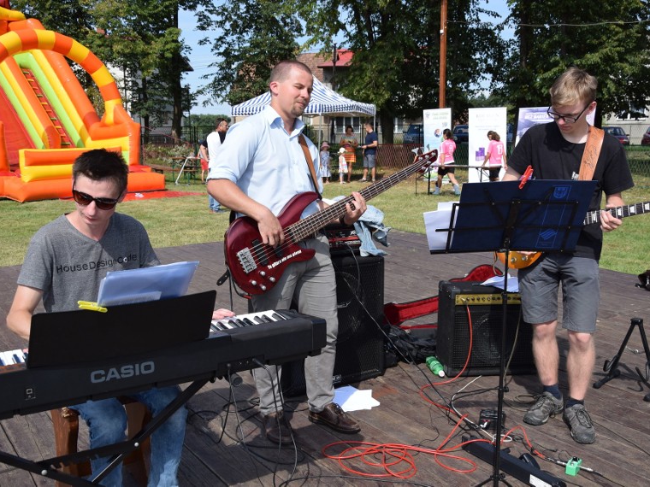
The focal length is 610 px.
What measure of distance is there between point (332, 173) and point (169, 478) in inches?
813

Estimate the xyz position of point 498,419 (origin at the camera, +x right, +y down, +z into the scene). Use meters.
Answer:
(0.82, 0.83, 2.88)

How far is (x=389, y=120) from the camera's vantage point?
92.6 feet

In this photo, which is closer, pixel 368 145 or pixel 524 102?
pixel 368 145

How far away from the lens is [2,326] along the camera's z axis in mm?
5246

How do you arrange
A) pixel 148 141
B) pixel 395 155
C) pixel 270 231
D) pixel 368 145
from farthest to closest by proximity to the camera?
pixel 148 141 → pixel 395 155 → pixel 368 145 → pixel 270 231

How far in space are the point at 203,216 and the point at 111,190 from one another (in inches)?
388

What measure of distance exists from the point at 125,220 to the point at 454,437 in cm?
215

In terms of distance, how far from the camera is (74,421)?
2.56m

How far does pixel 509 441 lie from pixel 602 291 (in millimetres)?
3696

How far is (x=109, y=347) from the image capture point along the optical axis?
2.00 m

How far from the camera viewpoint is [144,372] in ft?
6.89

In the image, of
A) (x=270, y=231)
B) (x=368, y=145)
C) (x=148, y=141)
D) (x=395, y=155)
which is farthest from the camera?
(x=148, y=141)

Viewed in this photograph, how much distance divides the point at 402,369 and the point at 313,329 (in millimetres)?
2107

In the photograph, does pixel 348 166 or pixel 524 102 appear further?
pixel 524 102

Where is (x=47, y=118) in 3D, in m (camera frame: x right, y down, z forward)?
(-7.54, -3.41, 16.70)

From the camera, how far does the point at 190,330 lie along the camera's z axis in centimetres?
217

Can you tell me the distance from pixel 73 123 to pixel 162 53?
1579cm

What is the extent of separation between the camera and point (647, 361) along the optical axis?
167 inches

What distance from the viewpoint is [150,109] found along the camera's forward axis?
32.3 m

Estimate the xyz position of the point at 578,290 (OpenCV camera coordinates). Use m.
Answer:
(1.47, 0.27, 3.51)

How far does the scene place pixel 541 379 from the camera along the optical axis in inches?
150

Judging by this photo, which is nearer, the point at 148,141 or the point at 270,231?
the point at 270,231
